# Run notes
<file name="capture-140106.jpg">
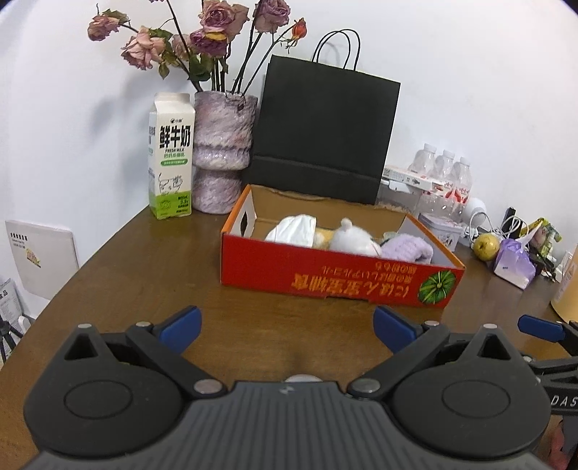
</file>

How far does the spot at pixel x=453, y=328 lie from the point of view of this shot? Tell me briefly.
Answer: Depth: 30.4 cm.
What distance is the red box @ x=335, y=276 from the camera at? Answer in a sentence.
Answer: I'd say 31.3 cm.
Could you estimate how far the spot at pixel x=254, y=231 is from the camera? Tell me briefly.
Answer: About 48.0 cm.
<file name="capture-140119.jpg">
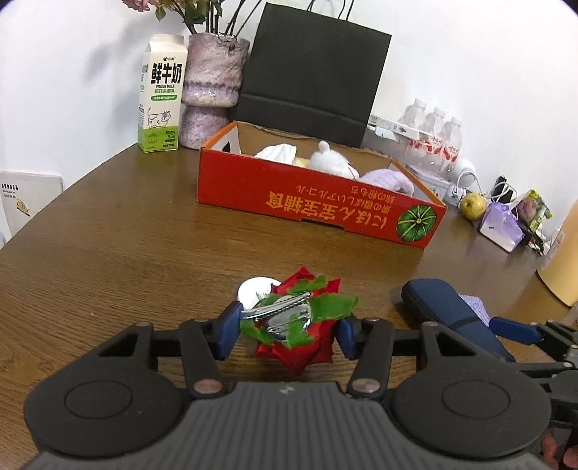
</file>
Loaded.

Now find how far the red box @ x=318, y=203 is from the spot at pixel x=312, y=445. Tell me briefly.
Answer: About 29.2 cm, straight-line.
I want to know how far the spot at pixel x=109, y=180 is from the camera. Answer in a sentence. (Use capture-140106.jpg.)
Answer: The depth is 58.9 cm.
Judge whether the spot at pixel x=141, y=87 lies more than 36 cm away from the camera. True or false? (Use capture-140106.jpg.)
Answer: true
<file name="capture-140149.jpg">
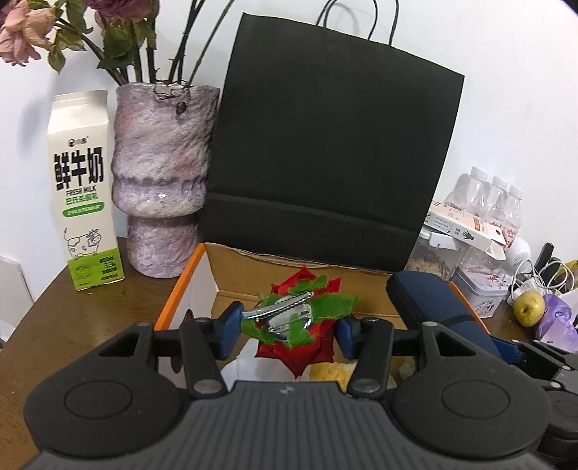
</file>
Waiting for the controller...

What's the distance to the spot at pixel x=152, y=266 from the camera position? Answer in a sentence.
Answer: The depth is 31.4 cm.
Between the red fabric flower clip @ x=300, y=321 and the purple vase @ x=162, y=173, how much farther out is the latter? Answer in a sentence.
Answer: Depth difference is 12.3 cm.
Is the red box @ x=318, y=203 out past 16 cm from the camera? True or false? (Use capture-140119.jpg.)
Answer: true
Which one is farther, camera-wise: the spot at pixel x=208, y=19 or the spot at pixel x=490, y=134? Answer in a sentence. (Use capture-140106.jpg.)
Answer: That's the spot at pixel x=490, y=134.
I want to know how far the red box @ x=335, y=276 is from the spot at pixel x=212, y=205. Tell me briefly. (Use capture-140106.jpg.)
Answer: Approximately 31.1 cm.
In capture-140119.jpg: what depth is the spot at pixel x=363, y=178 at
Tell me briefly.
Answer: 35.0 cm or so.
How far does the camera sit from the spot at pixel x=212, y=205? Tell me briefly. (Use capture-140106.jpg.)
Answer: Estimated at 51.7 cm.
